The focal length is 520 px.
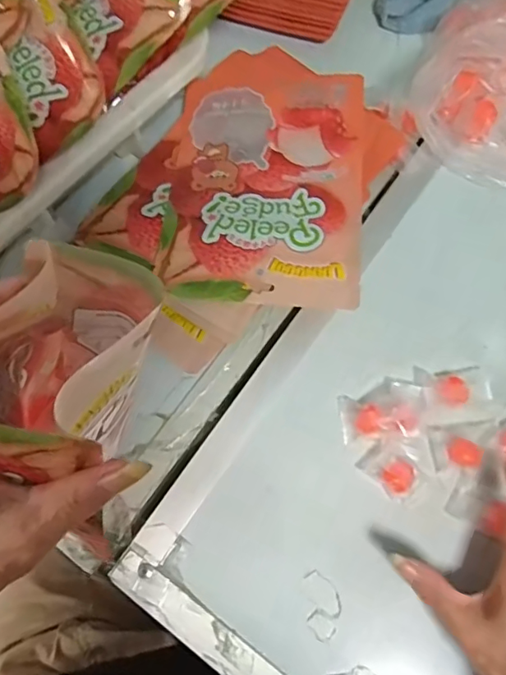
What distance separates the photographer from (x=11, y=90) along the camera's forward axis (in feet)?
1.157

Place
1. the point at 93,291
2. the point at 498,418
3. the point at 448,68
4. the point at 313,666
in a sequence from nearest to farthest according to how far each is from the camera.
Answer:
the point at 93,291
the point at 313,666
the point at 498,418
the point at 448,68

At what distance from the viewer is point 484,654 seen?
308 millimetres

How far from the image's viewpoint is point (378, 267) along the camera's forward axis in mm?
429

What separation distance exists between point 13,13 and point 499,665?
1.755 ft

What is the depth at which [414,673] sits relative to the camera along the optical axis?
0.343m

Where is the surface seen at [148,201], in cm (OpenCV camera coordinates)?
(-8.6, -11.1, 42.4)

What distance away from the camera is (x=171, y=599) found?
1.179 ft

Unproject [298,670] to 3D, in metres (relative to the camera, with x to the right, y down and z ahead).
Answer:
(0.030, 0.220, 0.343)

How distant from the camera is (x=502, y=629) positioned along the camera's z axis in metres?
0.311

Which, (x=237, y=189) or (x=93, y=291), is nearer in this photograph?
(x=93, y=291)

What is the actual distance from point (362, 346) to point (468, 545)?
160 millimetres

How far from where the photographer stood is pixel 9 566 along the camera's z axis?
0.219 meters

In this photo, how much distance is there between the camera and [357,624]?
0.352 meters

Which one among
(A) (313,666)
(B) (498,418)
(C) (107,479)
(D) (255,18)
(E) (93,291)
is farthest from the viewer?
(D) (255,18)

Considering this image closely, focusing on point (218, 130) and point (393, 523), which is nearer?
point (393, 523)

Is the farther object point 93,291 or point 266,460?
point 266,460

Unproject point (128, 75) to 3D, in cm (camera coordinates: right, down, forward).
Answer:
(-9.6, -20.1, 40.0)

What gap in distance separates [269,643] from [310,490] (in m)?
0.103

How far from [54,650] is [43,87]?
449mm

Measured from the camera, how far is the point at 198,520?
0.377 metres

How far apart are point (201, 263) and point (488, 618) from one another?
0.304m

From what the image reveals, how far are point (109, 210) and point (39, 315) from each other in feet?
0.676
